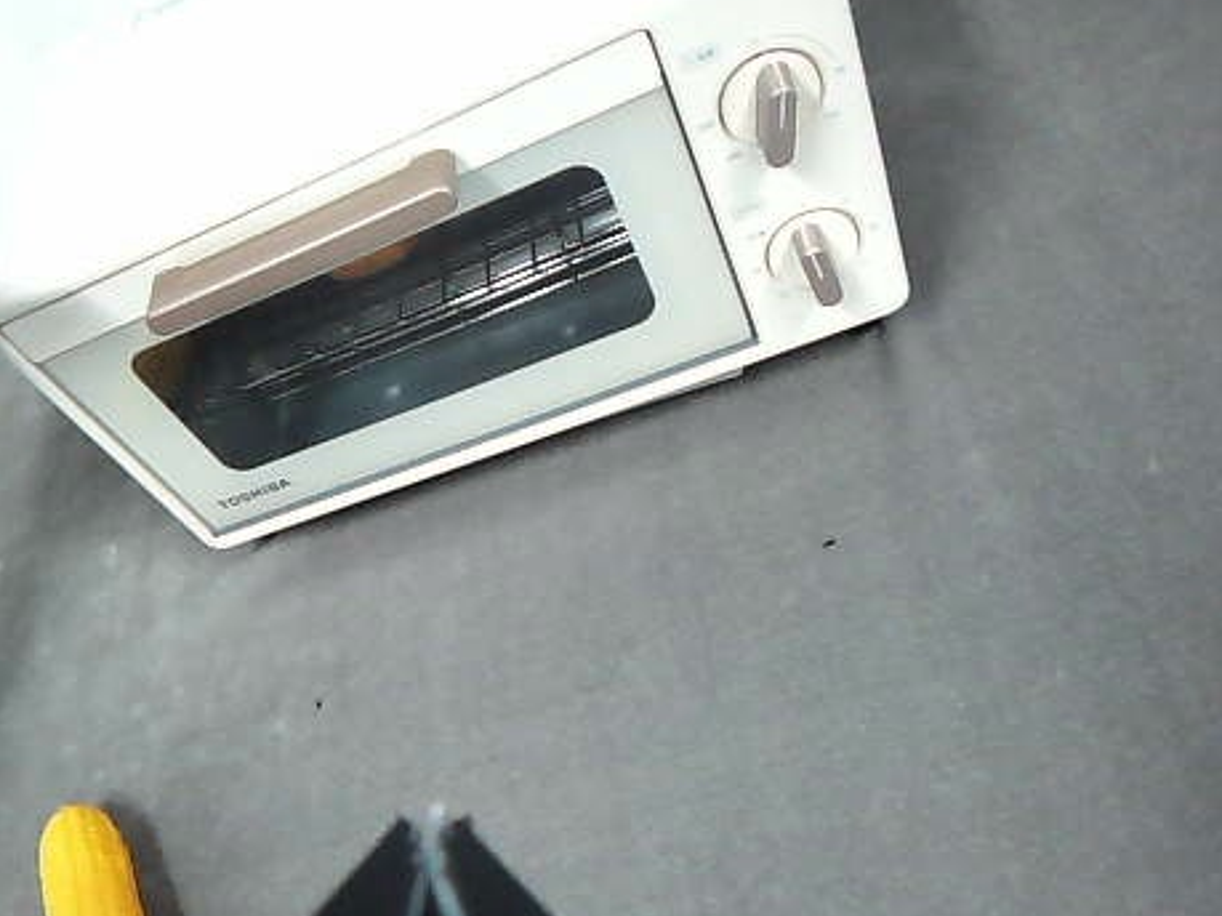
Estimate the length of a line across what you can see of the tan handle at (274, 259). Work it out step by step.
Actual size: about 13.1 cm
Endpoints: (147, 317), (455, 177)
Size in the image = sqrt((455 - 147)^2 + (317 - 177)^2) = 338 px
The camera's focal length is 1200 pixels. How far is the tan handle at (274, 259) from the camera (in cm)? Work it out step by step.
Distance = focal length * actual size / size in the image = 1200 * 13.1 / 338 = 46.5 cm
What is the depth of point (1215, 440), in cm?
45.8
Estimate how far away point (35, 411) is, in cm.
81.7
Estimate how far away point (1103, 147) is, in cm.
54.9
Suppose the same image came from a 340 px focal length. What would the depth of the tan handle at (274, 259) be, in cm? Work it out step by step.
Distance = focal length * actual size / size in the image = 340 * 13.1 / 338 = 13.2 cm
